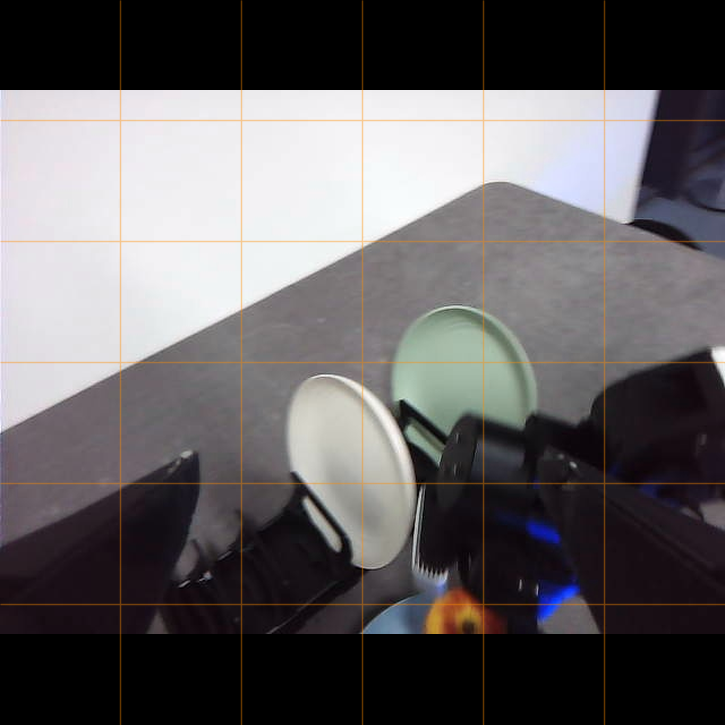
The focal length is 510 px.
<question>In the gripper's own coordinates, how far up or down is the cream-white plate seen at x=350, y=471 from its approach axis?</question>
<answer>9.2 inches down in the tool frame.</answer>
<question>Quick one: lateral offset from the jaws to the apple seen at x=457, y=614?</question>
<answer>2.3 inches to the right to line up with the apple seen at x=457, y=614.</answer>
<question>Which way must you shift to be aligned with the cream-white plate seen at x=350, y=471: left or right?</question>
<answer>Left.</answer>
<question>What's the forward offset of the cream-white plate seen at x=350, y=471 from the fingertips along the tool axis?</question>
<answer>Close to 14.4 inches.</answer>
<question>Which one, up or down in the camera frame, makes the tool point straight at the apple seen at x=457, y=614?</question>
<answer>That's a move down.</answer>
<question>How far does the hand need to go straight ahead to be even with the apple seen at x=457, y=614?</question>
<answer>Around 5.9 inches forward.</answer>
